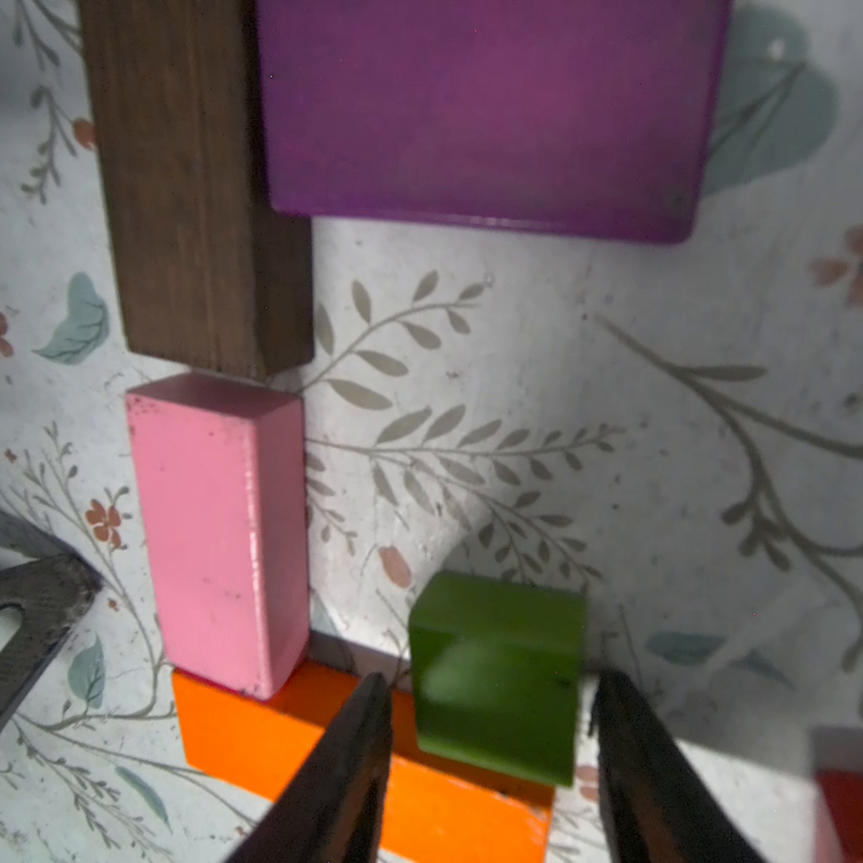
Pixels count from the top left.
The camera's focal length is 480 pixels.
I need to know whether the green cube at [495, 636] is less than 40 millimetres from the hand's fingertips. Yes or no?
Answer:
Yes
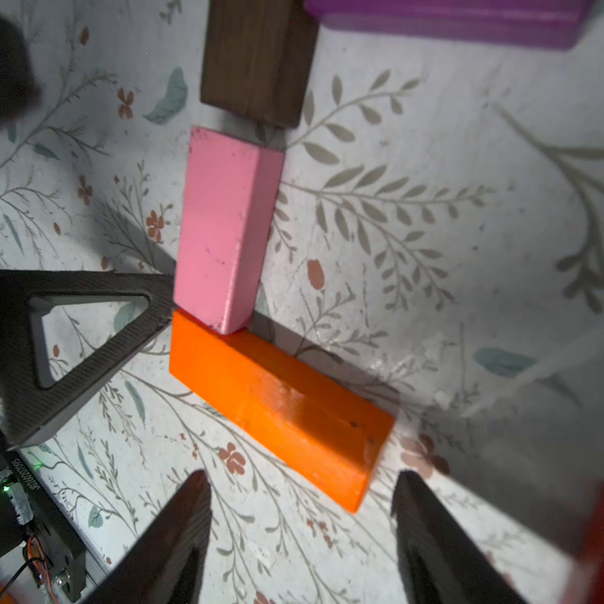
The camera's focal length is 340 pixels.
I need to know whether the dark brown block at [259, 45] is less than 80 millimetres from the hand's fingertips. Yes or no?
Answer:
No
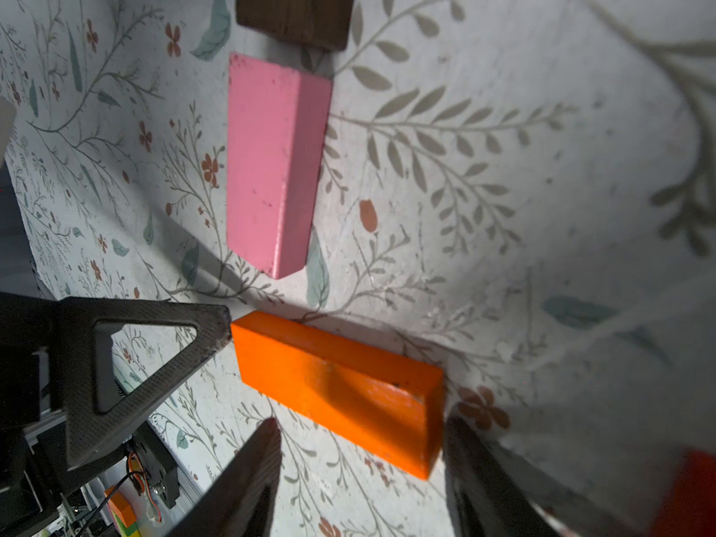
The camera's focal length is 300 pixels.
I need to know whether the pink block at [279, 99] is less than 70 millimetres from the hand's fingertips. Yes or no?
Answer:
No
